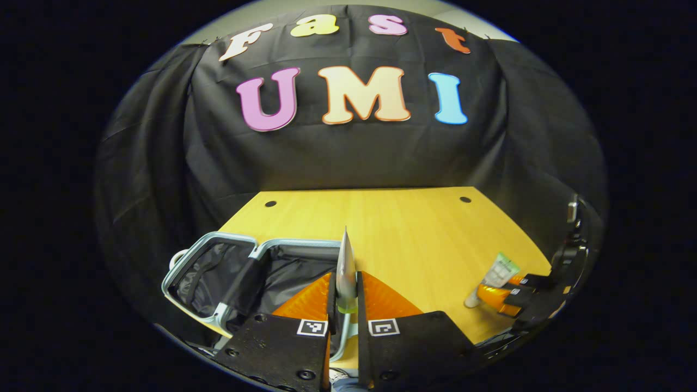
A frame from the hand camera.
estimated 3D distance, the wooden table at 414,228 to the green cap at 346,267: 44.9 cm.
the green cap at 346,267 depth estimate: 11.3 cm.
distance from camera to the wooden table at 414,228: 50.8 cm.
